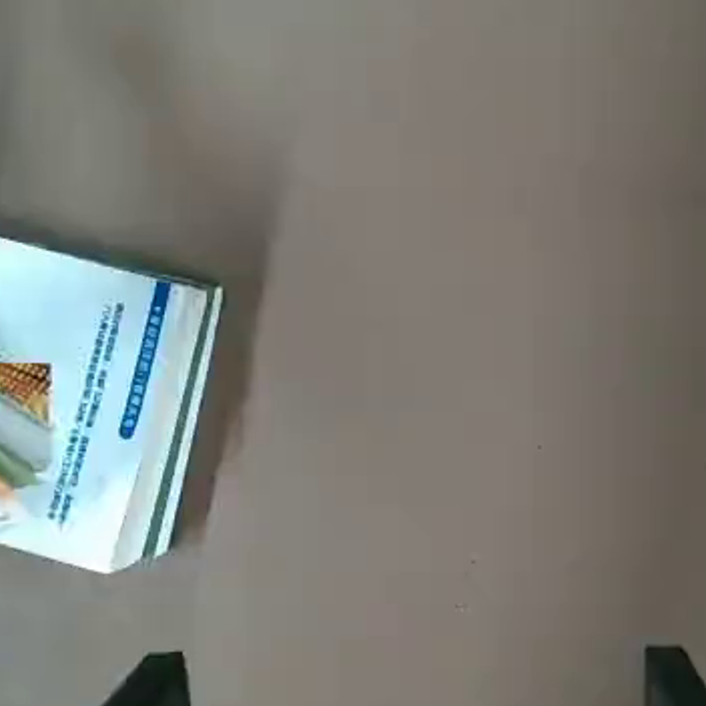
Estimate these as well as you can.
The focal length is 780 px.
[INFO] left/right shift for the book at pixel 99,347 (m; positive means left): 0.198
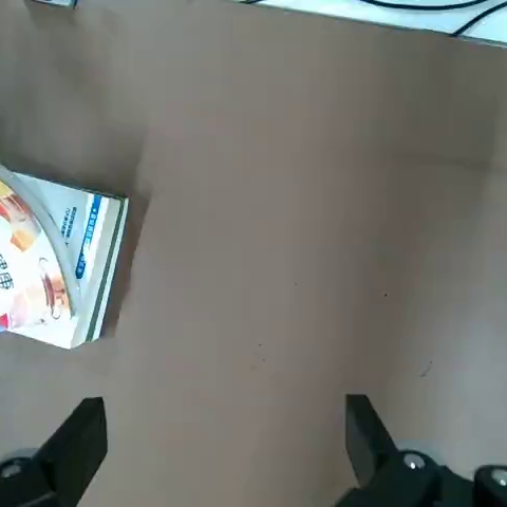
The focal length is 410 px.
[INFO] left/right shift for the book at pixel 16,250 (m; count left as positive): 0.236
